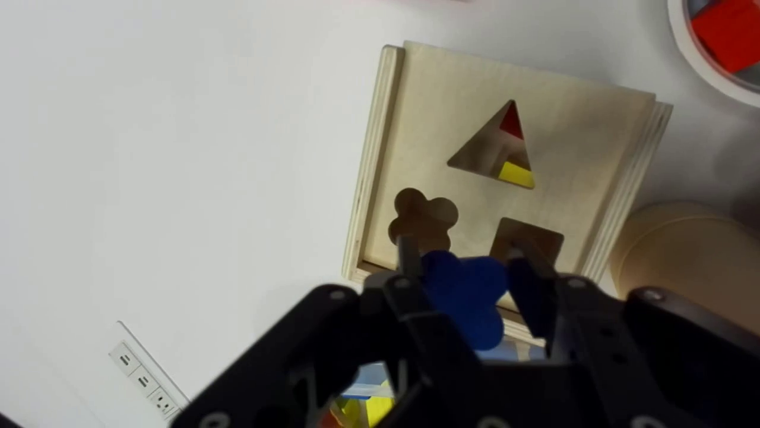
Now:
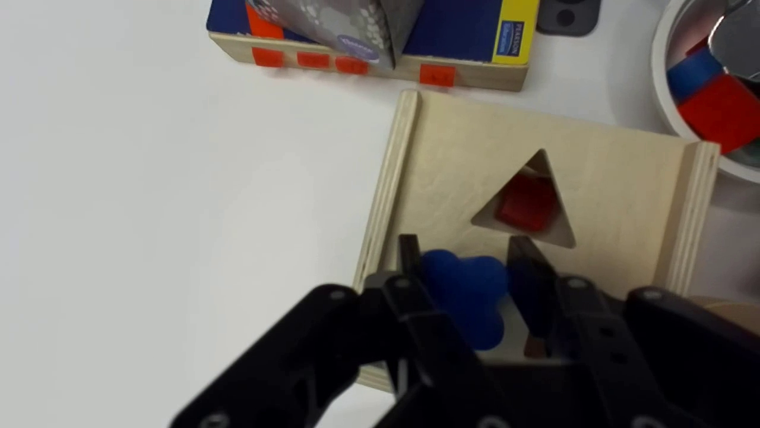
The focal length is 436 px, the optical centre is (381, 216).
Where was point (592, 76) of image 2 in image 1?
out of view
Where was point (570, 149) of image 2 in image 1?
[537, 101]
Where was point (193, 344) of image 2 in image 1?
[250, 229]
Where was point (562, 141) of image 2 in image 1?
[531, 92]
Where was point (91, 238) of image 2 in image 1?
[156, 142]
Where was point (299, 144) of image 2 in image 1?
[317, 54]
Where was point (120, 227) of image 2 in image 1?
[177, 133]
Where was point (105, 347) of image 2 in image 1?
[186, 229]
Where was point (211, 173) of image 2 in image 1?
[243, 84]
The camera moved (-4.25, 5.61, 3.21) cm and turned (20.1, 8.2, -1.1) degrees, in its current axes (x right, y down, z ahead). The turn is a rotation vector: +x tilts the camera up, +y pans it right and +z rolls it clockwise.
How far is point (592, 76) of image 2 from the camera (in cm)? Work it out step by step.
Match in image 1: out of view, so can't triangulate
Depth by eye ≈ 33.0 cm
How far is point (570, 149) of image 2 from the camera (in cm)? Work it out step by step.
Match in image 1: (537, 101)
Lens distortion: small
Without the rotation = (537, 101) rotated by (-20.1, -8.2, 1.1) degrees = (466, 260)
Disparity in y = 260 − 149 = 111 px
Pixels from centre = 260 − 216 = 44 px
Depth = (focal length × move down − pixels from centre × move ahead) ÷ disparity = (436 × 5.61 − 44 × 3.21) ÷ 111 = (2445.96 − 141.24) ÷ 111 = 2304.72 ÷ 111 = 20.8 cm
